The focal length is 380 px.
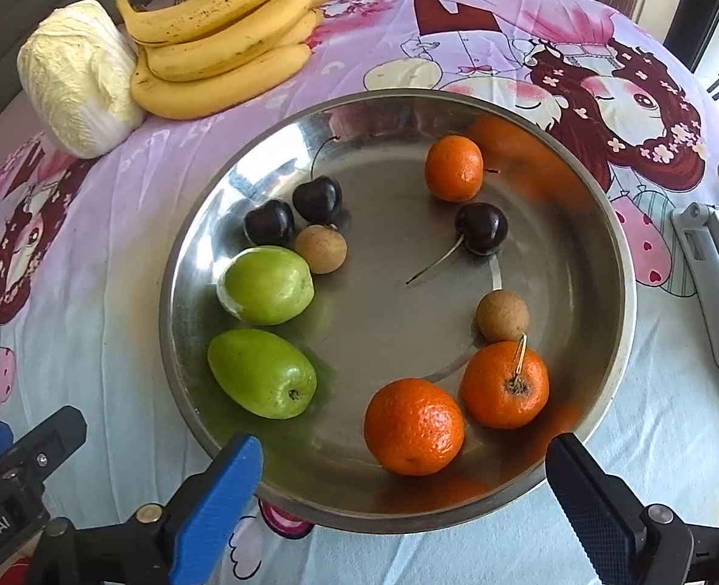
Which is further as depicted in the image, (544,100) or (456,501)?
(544,100)

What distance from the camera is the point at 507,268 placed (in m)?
0.181

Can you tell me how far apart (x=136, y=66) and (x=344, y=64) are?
20.1 centimetres

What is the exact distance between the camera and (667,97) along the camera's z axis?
209mm

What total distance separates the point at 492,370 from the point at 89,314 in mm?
269

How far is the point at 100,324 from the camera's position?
0.218 metres

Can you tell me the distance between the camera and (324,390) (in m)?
0.175

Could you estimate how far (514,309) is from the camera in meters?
0.153

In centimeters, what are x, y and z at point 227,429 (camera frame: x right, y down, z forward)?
(-6.1, 6.0, 15.3)

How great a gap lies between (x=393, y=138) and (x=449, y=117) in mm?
37

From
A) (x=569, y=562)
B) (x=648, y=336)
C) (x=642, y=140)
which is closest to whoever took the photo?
(x=569, y=562)

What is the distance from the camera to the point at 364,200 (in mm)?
214

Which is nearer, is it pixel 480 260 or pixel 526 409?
pixel 526 409

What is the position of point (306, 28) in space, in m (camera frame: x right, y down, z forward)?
(-0.058, -0.255, 0.294)

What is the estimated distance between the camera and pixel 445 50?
268mm

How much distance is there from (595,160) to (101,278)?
35.6 centimetres

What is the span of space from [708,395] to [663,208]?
4.84 inches

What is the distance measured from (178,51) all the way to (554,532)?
0.413 m

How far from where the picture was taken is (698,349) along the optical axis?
139 mm

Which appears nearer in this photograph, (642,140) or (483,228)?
(483,228)

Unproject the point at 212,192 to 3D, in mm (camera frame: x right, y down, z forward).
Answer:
(-86, -59, 201)

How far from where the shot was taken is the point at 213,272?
0.658 feet

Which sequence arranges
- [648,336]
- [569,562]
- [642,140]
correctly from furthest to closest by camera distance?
[642,140] → [648,336] → [569,562]
